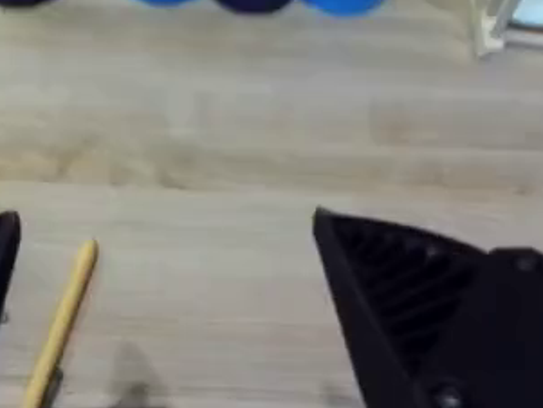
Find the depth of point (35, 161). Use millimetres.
434 mm
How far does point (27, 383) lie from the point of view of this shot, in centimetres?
35.6 cm
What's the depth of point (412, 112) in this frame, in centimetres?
50.4 cm
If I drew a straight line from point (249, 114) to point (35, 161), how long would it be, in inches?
6.2 in
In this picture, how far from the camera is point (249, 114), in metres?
0.483 m
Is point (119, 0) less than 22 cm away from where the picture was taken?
nope
